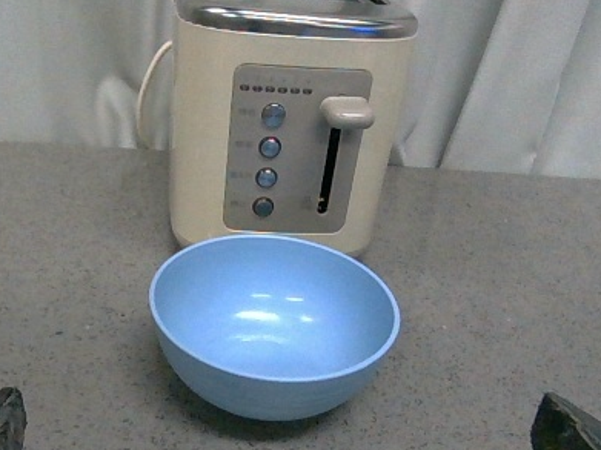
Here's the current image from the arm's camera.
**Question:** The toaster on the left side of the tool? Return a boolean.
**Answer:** false

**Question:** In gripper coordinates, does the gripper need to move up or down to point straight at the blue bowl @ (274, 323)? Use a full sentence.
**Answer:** In the gripper's own frame, the vertical direction toward the blue bowl @ (274, 323) is down.

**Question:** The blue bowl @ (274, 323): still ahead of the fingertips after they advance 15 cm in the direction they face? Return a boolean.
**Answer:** true

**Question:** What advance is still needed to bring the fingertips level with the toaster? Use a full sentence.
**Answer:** Looking down the gripper's axis, the fingertips are behind the toaster by 32.0 cm.

